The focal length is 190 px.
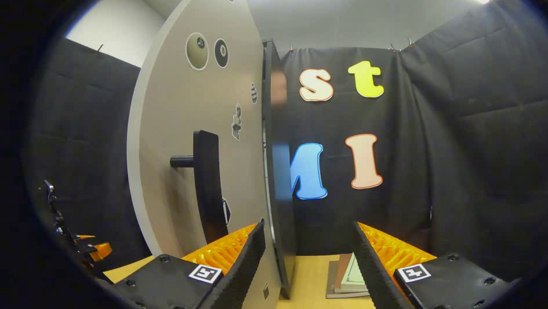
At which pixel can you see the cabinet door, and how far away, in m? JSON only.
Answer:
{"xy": [196, 137], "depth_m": 0.148}

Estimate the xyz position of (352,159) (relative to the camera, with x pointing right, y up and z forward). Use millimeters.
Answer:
(399, -31, 881)

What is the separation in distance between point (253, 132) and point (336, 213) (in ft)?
2.38

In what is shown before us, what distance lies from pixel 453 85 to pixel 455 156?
1.303ft

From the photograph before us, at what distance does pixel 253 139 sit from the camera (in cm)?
38.2

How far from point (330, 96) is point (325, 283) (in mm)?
1057

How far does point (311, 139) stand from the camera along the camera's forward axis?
940 mm

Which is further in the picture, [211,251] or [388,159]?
[388,159]

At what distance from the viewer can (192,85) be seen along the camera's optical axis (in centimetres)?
19.1

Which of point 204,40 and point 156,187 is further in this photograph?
point 204,40

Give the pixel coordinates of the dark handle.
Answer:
(207, 184)

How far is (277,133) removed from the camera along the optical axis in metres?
0.52

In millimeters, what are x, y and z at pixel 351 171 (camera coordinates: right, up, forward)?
(390, -102, 876)

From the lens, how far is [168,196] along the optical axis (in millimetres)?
150

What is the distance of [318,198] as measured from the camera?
90.5 cm

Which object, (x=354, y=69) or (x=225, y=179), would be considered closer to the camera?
(x=225, y=179)

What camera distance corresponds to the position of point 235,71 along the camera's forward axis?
30.6 centimetres

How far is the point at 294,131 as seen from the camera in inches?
37.83

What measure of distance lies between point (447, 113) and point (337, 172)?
677 mm
